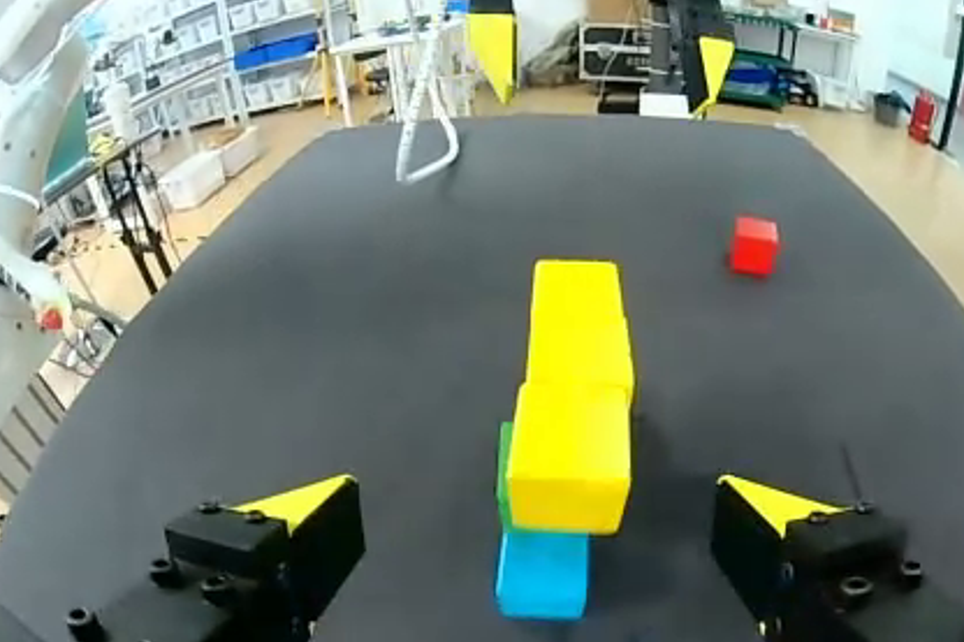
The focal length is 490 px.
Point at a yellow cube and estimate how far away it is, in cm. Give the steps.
Position in the image: (568, 480)
Edges: (509, 454), (630, 461)
Span in the image = √((630 - 509)² + (461 - 454)²) = 121 px
Actual span ≈ 2.9 cm
Distance = focal length · actual span / span in the image = 490 · 2.9 / 121 = 11.7 cm
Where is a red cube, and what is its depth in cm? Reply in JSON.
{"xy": [754, 249], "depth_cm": 31.6}
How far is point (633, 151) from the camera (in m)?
0.50
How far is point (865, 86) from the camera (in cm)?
369.3
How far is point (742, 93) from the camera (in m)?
3.44
